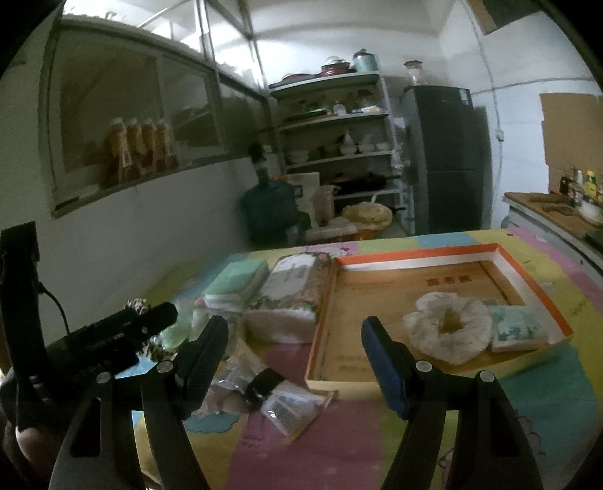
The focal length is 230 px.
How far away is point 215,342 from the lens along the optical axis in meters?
0.093

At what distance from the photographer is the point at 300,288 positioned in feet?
0.866

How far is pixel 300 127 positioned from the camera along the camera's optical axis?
1.808 meters

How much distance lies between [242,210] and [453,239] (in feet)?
3.073

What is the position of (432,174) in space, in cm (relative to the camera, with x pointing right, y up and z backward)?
(108.6, 66.1, -154.9)

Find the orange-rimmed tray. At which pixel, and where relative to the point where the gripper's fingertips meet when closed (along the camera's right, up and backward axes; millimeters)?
(422, 252), offset (196, 44, -197)

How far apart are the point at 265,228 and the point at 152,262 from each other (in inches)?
25.24

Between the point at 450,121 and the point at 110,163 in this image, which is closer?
the point at 110,163

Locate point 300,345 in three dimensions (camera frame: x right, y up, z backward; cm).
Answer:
(0.4, -10.4, -26.0)

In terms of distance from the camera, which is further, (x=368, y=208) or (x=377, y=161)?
(x=377, y=161)

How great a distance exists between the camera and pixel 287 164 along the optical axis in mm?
1918

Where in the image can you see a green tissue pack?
[518, 326]

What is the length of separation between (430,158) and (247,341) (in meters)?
1.877

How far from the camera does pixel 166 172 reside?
59.4 centimetres

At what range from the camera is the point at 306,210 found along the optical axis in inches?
55.00

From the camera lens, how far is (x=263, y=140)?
182.4cm

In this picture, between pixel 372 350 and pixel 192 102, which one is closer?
pixel 372 350

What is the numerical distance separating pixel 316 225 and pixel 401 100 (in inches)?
61.27

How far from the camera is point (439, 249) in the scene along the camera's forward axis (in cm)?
31.6
